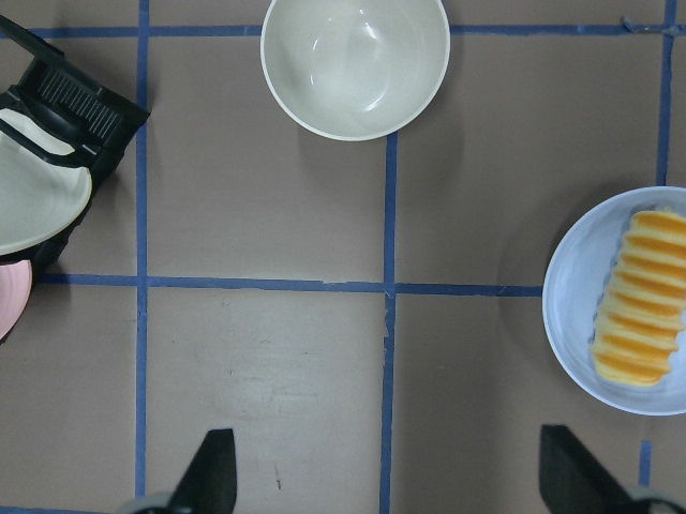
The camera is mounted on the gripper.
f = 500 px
The real-world distance between the point at (409,214) and the point at (516,388) is approximately 19.1 cm.
The range from the camera to the point at (644,490) is 46.4 cm.
The point at (130,296) appears at a camera distance of 48.7 cm.
The straight-line distance between the point at (322,331) and the point at (318,236) is 9.1 cm.
The straight-line distance between the point at (644,490) and the point at (226,262) is 45.0 cm.
